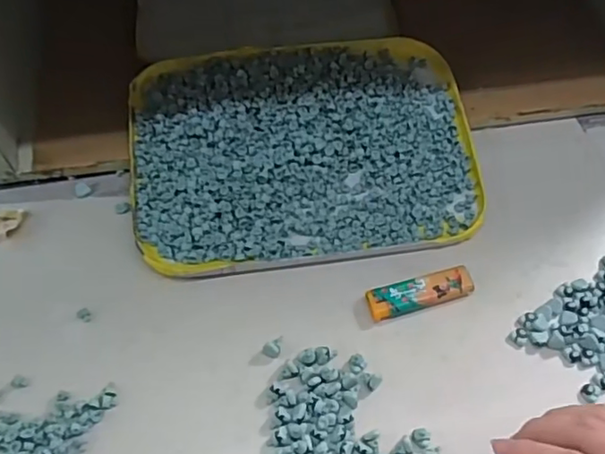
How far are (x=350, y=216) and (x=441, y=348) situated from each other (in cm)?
12.4

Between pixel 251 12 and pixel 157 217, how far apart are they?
0.246m

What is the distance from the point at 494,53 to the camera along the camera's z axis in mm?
751

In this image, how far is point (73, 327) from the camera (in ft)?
1.359

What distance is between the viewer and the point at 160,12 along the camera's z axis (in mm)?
558

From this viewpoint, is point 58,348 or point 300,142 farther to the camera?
point 300,142

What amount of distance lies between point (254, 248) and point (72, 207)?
6.05 inches

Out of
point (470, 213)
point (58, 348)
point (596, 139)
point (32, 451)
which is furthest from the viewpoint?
point (596, 139)

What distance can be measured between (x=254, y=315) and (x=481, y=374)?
0.544 feet

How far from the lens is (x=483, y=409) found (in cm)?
37.6

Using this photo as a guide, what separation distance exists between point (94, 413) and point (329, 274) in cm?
18.4

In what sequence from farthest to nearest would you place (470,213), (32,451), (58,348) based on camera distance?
(470,213)
(58,348)
(32,451)

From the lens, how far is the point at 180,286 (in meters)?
0.421

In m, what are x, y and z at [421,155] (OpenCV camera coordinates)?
(0.099, -0.059, 0.475)

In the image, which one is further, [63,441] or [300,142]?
[300,142]

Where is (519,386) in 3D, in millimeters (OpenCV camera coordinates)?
(151, 111, 385)

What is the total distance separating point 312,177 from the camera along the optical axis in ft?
1.517

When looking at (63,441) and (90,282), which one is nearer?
(63,441)

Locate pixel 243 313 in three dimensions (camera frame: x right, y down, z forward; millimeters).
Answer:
(-41, 63, 416)

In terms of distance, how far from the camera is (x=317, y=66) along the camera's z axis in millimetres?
510

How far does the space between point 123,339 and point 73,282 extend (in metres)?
0.064

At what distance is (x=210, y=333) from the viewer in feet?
1.338

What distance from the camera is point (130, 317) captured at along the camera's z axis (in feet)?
1.362
